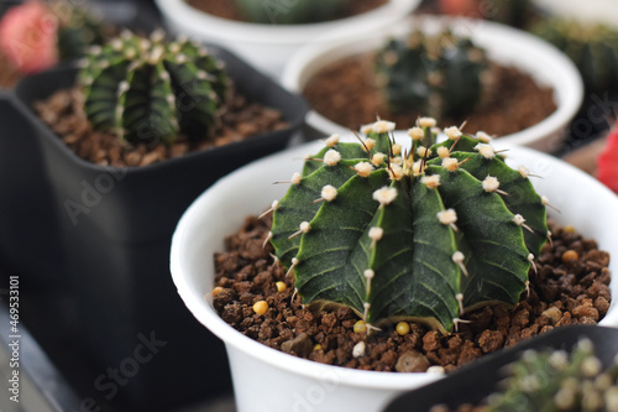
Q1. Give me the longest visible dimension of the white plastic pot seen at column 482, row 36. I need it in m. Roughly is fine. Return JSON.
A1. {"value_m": 0.09}

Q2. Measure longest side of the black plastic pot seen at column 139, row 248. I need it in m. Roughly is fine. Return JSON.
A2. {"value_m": 0.10}

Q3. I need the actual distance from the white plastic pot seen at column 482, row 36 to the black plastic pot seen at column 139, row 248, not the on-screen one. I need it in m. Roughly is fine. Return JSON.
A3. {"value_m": 0.15}

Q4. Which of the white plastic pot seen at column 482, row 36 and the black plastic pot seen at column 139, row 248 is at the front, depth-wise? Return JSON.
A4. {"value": "black plastic pot"}

